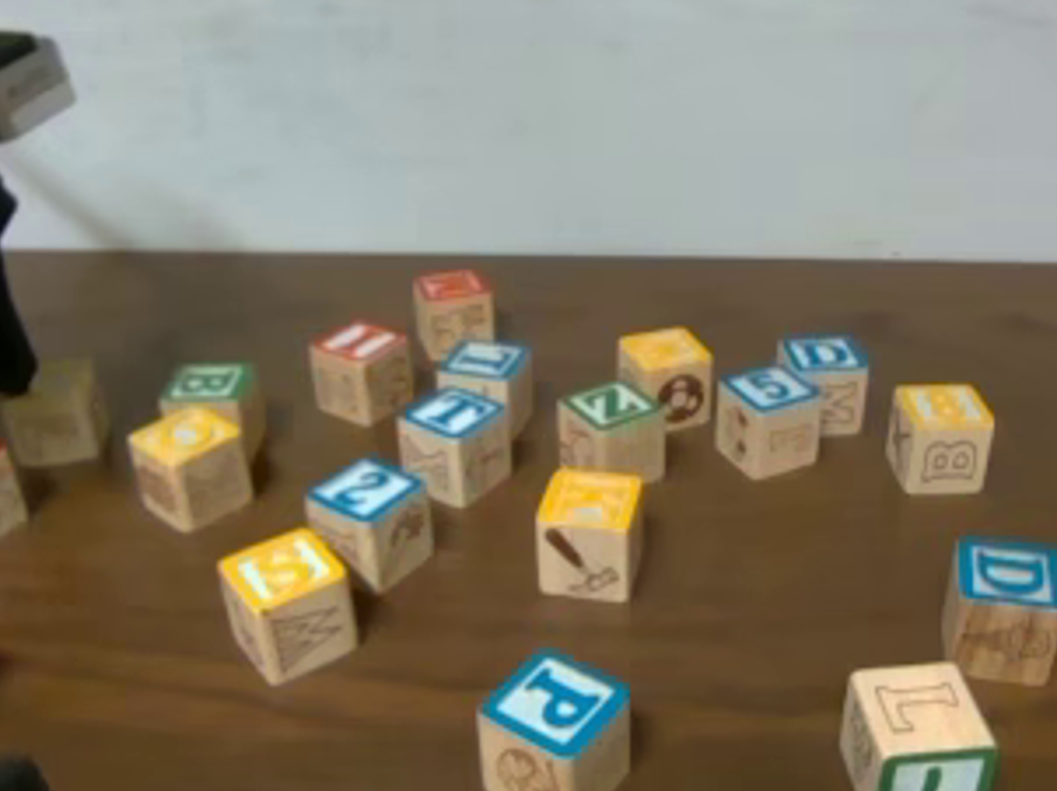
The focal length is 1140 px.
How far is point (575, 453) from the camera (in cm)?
41.0
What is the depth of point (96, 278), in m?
0.594
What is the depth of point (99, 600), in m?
0.372
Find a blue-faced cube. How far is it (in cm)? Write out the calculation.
Location: (554, 715)
Edge pixels: (491, 701), (620, 778)
Size in pixels = sqrt((620 - 491)**2 + (778 - 701)**2) = 150 px
Physical size ~ 4.0 cm
Depth = focal length * physical size / size in pixels = 1140 * 4.0 / 150 = 30.4 cm
